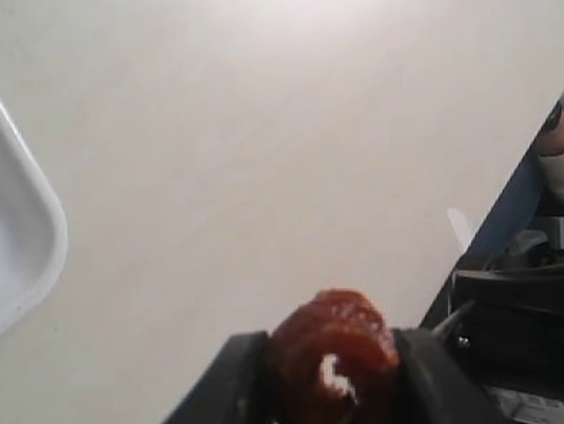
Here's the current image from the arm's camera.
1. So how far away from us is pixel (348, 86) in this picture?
about 44.4 cm
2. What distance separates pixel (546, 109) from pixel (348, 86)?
about 31.5 cm
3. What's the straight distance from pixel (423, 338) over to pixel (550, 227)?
about 116.2 cm
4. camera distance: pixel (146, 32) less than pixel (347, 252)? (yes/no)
yes
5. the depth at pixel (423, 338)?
about 11.0 cm
